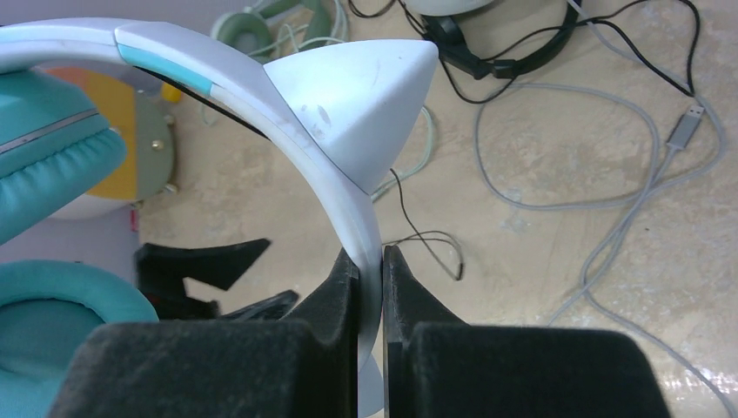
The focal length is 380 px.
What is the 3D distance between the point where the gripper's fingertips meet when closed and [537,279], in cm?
35.9

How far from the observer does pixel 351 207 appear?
11.1 centimetres

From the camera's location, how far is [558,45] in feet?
1.422

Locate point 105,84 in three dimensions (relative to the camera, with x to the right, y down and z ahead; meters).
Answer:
(-0.474, -0.230, 0.655)

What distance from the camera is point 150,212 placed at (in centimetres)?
80.1

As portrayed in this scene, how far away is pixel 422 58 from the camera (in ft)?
0.358

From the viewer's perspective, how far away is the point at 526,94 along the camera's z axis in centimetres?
47.1

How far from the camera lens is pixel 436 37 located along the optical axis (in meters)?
0.479

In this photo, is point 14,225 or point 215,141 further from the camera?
point 215,141

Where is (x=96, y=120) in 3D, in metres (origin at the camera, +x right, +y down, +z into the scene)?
(-0.089, -0.030, 0.119)

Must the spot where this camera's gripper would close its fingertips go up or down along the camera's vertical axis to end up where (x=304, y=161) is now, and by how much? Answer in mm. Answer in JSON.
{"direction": "up", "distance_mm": 30}

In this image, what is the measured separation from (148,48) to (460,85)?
1.554 ft

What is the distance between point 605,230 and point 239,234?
0.561 metres

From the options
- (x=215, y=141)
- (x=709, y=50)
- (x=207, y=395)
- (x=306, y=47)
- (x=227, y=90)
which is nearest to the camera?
(x=207, y=395)

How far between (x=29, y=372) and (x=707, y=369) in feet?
1.695

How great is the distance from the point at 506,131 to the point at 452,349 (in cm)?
48.9

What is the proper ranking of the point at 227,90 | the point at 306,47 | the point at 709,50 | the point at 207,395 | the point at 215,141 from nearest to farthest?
the point at 207,395 → the point at 227,90 → the point at 709,50 → the point at 306,47 → the point at 215,141

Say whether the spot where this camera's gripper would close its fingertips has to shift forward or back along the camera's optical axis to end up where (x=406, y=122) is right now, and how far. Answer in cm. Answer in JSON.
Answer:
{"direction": "back", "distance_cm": 3.5}

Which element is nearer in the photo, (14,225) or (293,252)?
(14,225)

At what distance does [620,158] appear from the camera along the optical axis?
418 mm

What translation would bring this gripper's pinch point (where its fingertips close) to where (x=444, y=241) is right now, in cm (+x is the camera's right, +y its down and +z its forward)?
(9.2, 2.0, 35.3)

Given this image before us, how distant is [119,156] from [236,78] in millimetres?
62

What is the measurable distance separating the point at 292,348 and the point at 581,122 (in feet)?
1.613

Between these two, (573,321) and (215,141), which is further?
(215,141)

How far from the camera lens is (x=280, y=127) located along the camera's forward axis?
9.9cm

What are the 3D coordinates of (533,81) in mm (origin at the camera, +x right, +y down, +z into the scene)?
(197, -167, 468)

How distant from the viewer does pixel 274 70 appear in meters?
0.106
